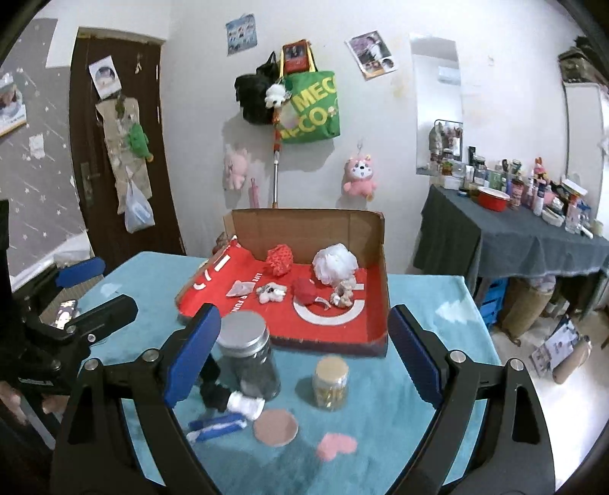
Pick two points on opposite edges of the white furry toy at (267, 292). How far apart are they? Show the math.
Actual size ≈ 6.3 cm
Edge pixels: (256, 294), (287, 291)
Size in the image = √((287 - 256)² + (294 - 291)²) = 31 px
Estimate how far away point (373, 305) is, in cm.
40.6
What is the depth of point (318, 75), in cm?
93.6
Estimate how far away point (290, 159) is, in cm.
133.7
